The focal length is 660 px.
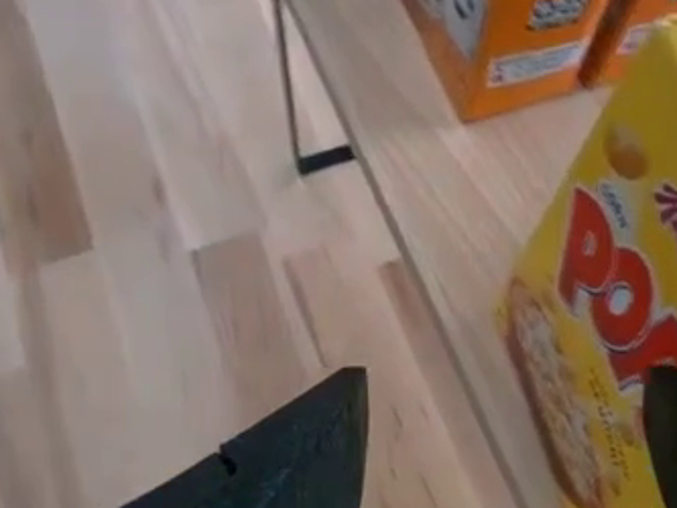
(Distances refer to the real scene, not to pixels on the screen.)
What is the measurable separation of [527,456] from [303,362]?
18.0 centimetres

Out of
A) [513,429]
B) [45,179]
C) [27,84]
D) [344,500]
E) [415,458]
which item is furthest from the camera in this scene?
[27,84]

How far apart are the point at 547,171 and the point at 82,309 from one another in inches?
9.94

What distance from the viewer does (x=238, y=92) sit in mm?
422

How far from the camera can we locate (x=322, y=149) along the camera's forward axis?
40.4cm

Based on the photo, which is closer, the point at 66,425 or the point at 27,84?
the point at 66,425

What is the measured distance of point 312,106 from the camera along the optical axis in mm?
418

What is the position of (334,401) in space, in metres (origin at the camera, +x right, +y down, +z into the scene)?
(0.000, 0.020, 0.091)

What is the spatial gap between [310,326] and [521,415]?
7.18 inches

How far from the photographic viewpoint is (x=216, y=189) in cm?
39.3

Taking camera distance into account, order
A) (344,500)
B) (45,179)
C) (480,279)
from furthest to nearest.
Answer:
(45,179)
(480,279)
(344,500)

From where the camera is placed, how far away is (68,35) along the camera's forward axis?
440mm

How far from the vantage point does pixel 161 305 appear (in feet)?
1.19

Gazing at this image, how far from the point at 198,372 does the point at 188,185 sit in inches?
4.33

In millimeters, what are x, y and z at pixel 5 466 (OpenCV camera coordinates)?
(-153, 99, 331)

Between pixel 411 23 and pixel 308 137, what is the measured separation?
0.16 m

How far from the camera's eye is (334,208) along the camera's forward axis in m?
0.39

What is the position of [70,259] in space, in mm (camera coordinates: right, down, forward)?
(-139, 3, 375)

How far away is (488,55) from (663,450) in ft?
0.47

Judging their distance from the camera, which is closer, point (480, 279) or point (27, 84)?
point (480, 279)

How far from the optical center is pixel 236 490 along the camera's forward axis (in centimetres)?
6.7

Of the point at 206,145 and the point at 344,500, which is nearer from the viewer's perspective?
the point at 344,500

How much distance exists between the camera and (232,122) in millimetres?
412
